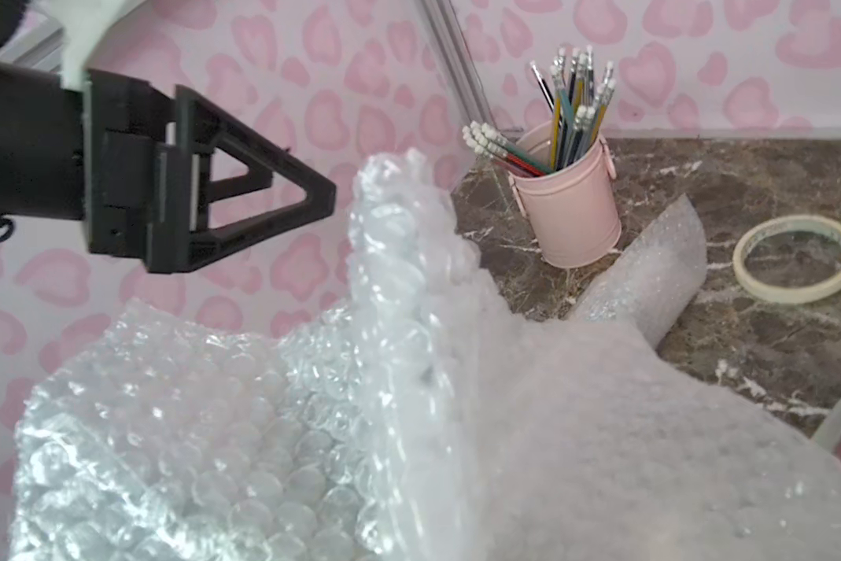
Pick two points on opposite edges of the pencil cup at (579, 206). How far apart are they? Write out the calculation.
Actual size ≈ 8.6 cm
Edge pixels: (532, 227), (612, 193)
Size in pixels = √((612 − 532)² + (227 − 193)²) = 87 px
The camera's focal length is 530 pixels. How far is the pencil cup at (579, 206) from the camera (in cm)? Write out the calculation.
Depth = focal length × actual size ÷ size in pixels = 530 × 8.6 ÷ 87 = 52.4 cm
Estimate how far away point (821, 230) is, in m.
0.466
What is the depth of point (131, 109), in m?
0.201
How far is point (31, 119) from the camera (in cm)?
19.9
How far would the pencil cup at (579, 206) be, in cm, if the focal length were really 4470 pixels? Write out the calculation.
Depth = focal length × actual size ÷ size in pixels = 4470 × 8.6 ÷ 87 = 441.9 cm
